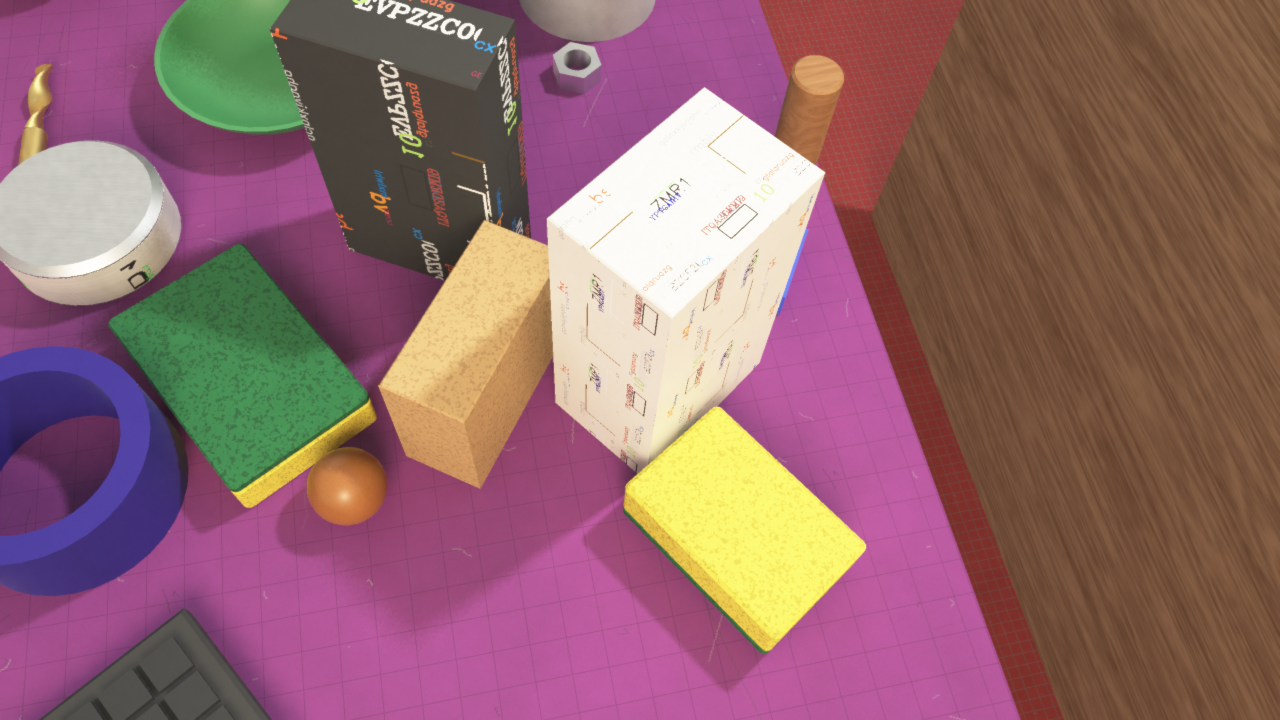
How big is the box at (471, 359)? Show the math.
Real size ≈ 11.8 cm
Endpoints: (416, 460), (537, 241)
Size in pixels = √((537 − 416)² + (460 − 241)²) = 250 px
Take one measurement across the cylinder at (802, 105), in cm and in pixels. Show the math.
Real size ≈ 2.6 cm
Endpoints: (784, 99), (832, 115)
Size in pixels = √((832 − 784)² + (115 − 99)²) = 51 px
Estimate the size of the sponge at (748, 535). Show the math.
Real size ≈ 9.3 cm
Endpoints: (662, 452), (816, 601)
Size in pixels = √((816 − 662)² + (601 − 452)²) = 214 px
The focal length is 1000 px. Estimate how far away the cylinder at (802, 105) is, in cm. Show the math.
Distance from the camera = focal length × real size ÷ size in pixels = 1000 × 2.6 ÷ 51 = 51.0 cm
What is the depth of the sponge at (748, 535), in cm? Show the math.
Distance from the camera = focal length × real size ÷ size in pixels = 1000 × 9.3 ÷ 214 = 43.5 cm
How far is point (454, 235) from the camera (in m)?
0.487
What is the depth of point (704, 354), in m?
0.415
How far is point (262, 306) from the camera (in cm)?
48.7
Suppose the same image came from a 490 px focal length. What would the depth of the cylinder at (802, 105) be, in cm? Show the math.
Distance from the camera = focal length × real size ÷ size in pixels = 490 × 2.6 ÷ 51 = 25.0 cm
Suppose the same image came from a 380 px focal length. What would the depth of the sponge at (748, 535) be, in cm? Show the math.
Distance from the camera = focal length × real size ÷ size in pixels = 380 × 9.3 ÷ 214 = 16.5 cm
